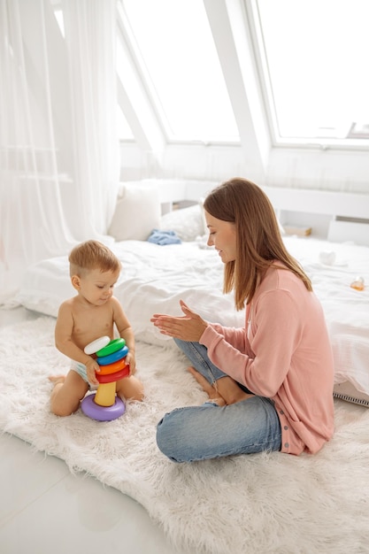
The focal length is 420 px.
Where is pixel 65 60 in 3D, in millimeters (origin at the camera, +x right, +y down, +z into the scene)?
(-724, -1322, 2592)

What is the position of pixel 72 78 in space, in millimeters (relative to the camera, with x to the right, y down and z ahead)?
(-697, -1233, 2633)

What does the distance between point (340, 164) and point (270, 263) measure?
8.66 ft

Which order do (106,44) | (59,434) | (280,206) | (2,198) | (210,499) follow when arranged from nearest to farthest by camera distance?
(210,499) < (59,434) < (2,198) < (106,44) < (280,206)

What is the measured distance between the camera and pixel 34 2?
229 cm

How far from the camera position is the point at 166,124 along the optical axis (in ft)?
13.9

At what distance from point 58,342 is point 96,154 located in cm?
179

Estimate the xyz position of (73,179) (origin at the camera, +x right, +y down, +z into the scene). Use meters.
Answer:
(-0.73, -0.64, 2.77)

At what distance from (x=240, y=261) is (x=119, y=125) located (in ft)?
12.1

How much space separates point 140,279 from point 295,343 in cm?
106

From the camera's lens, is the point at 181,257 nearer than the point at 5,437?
No

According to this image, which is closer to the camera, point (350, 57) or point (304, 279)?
point (304, 279)

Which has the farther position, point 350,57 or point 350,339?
point 350,57

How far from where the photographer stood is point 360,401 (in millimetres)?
1527

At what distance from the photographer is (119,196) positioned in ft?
10.5

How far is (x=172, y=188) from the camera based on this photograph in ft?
13.0

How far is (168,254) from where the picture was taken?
2662mm

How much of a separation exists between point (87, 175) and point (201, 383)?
175cm

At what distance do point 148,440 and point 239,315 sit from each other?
25.7 inches

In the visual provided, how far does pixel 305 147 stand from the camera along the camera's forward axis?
3.61 metres

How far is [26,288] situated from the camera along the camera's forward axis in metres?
2.31

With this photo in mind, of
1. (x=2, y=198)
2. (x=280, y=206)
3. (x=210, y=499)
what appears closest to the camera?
(x=210, y=499)

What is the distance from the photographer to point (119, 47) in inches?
148
